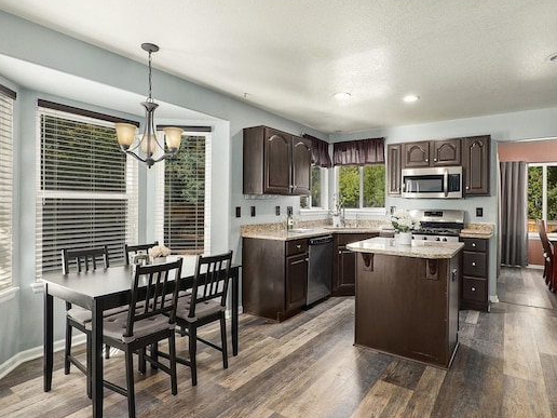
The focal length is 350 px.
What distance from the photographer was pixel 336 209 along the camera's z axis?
6075 millimetres

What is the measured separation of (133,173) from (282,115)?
2.19 meters

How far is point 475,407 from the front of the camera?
7.54ft

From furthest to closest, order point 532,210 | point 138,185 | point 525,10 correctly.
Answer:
point 532,210 > point 138,185 > point 525,10

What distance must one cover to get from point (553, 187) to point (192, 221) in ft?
23.1

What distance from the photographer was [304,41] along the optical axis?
2.62m

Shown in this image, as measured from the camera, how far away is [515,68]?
3069 mm

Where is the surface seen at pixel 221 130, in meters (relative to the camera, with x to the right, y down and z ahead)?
(-0.66, -0.92, 4.09)

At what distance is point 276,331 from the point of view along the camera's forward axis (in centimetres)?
368

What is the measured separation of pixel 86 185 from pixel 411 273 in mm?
3060

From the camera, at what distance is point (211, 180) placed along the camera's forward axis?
411 cm

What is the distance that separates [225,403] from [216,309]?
0.70m

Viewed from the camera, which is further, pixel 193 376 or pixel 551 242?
pixel 551 242

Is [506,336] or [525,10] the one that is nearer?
[525,10]

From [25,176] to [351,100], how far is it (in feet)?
10.9

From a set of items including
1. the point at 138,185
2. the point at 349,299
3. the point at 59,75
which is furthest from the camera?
the point at 349,299

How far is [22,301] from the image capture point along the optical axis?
2949 millimetres

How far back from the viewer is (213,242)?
4100 mm

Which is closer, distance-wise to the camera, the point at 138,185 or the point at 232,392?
the point at 232,392

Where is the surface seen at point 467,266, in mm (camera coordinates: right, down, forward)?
(2393, 720, 4455)

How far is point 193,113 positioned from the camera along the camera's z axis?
147 inches

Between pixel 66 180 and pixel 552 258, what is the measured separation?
21.4 ft

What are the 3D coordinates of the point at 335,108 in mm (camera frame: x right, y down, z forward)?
(723, -1282, 4478)
